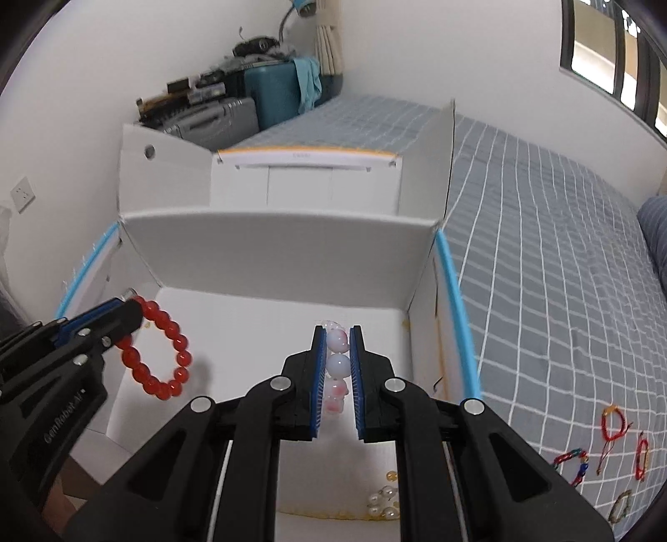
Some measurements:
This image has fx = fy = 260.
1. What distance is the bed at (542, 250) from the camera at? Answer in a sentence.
The bed at (542, 250) sits about 0.384m away.
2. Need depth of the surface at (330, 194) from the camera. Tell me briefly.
Roughly 0.418m.
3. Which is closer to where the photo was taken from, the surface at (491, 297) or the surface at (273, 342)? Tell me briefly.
Going with the surface at (273, 342).
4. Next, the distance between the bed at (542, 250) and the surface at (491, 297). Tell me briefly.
Around 0.221m, point to point.
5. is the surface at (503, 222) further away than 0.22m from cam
yes
